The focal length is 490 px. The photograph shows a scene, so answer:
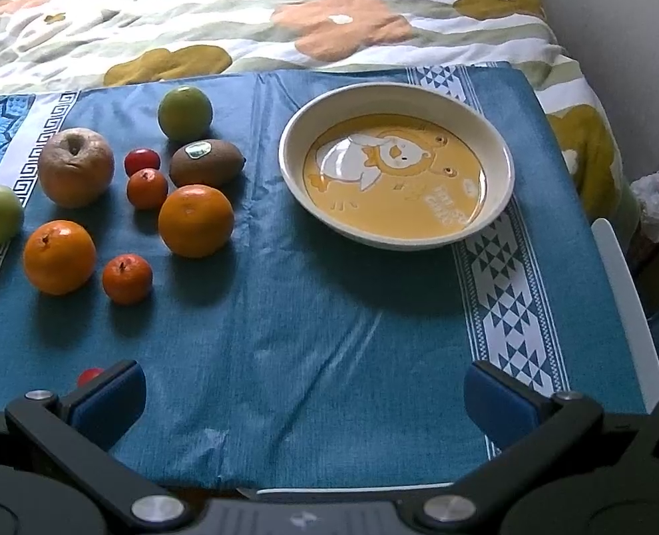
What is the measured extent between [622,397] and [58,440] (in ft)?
1.186

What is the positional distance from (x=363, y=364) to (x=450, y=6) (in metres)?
0.984

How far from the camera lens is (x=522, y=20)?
931 millimetres

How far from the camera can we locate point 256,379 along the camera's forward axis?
1.087 ft

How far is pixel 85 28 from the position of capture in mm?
988

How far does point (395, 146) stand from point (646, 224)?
25.55 inches

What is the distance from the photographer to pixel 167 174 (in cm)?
44.5

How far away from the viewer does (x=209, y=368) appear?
0.335m

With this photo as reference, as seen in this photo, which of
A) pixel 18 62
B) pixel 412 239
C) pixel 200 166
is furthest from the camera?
pixel 18 62

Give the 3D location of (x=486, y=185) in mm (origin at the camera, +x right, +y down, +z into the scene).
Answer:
(141, -72, 426)

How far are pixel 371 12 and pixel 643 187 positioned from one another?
2.219ft

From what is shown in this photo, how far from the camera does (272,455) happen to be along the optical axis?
0.301 meters

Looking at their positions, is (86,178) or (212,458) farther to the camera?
(86,178)

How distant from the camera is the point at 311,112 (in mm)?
450

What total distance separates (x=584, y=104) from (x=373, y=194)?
577 mm

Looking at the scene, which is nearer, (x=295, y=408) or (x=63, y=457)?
(x=63, y=457)

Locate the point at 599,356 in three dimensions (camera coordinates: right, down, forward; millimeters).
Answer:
(205, 69, 334)

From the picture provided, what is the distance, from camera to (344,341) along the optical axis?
0.350m

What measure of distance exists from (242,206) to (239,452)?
8.29 inches

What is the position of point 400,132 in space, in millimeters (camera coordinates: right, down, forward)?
(70, -131, 470)

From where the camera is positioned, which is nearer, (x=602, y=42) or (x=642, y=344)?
(x=642, y=344)

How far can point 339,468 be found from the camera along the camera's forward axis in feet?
0.976

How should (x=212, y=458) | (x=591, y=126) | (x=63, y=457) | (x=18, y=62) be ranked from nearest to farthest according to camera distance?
(x=63, y=457)
(x=212, y=458)
(x=591, y=126)
(x=18, y=62)
